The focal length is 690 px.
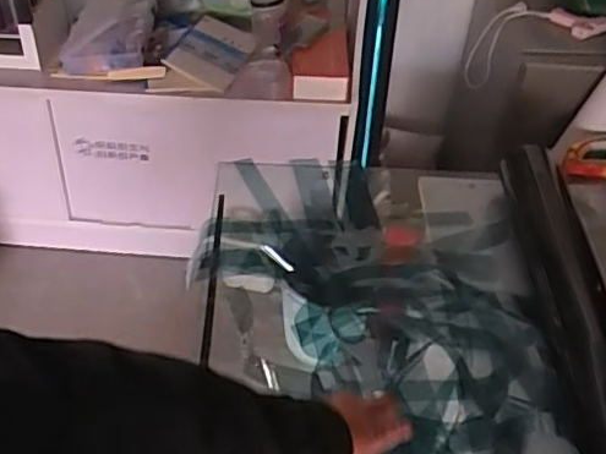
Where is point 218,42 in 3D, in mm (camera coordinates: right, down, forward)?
(-216, -474, 1717)

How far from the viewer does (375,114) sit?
1.75m

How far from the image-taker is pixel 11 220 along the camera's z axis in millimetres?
1978

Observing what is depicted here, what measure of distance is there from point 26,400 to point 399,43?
151.1 centimetres

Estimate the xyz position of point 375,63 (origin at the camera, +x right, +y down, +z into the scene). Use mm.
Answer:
(171, -394, 1648)

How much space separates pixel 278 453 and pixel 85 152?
143.2cm

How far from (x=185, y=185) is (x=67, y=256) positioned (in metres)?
0.50

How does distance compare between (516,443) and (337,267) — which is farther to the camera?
(337,267)

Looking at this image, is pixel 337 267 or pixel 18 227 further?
pixel 18 227

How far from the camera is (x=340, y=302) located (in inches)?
41.53

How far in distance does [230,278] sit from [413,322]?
0.925ft

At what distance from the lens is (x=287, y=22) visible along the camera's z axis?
162.5cm

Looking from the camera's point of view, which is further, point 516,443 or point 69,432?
point 516,443

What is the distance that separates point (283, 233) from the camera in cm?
115.1

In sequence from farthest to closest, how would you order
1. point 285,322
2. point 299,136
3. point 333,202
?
point 333,202, point 299,136, point 285,322

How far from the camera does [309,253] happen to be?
1154 mm

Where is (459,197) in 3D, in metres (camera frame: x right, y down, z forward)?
(0.269, -0.053, 1.229)

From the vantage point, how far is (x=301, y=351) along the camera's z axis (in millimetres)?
965

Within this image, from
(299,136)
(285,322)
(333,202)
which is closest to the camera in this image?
(285,322)

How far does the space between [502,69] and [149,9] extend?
2.814ft

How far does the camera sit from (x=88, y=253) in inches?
81.98

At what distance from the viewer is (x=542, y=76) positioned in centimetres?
140.2

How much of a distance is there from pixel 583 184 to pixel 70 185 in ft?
4.38
